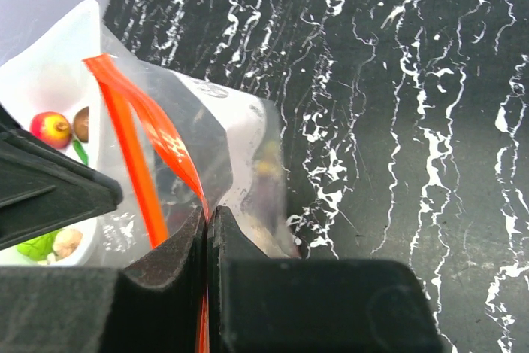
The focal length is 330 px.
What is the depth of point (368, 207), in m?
0.34
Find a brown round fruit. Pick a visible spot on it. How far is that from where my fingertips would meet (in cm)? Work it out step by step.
Where the fingertips would meet: at (209, 213), depth: about 14.9 cm
Brown round fruit: at (80, 125), depth: about 60.5 cm
Forward = object depth - fingertip depth = 60.5 - 14.9 = 45.6 cm
Right of the fingertips: about -26.6 cm
Down from the fingertips: about -11.1 cm
Total distance = sqrt(forward^2 + right^2 + down^2) = sqrt(45.6^2 + (-26.6)^2 + (-11.1)^2) = 53.9 cm
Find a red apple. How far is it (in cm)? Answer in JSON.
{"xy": [50, 129], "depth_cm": 60.6}
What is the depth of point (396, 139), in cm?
34.9
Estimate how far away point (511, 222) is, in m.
0.28
